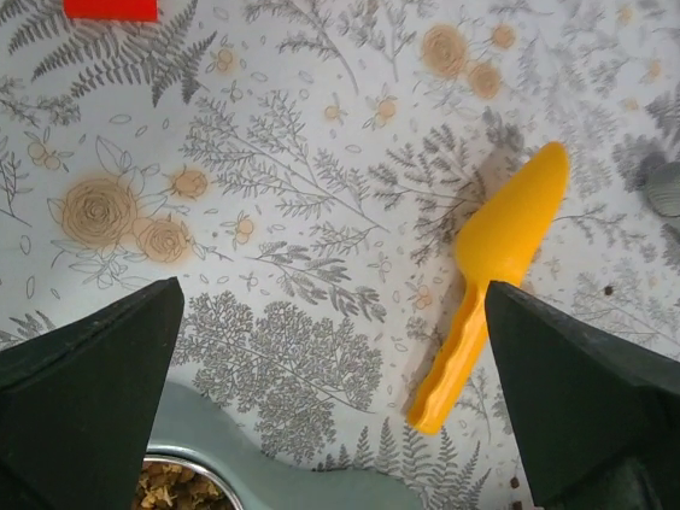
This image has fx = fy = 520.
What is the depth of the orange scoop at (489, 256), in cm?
38.0
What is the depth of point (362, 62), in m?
0.36
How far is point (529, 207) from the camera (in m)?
0.35
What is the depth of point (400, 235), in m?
0.38
